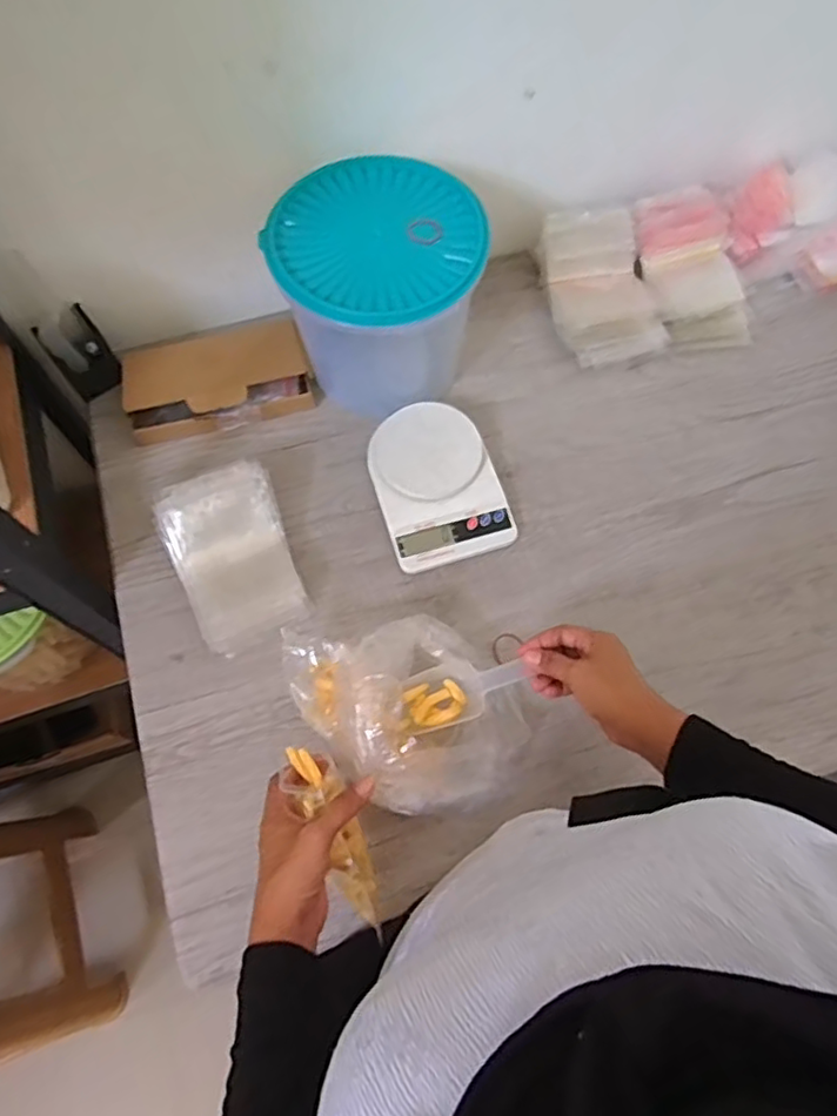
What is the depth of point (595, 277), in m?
0.794
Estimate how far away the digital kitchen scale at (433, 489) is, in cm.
75.1
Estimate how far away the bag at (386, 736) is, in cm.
62.9
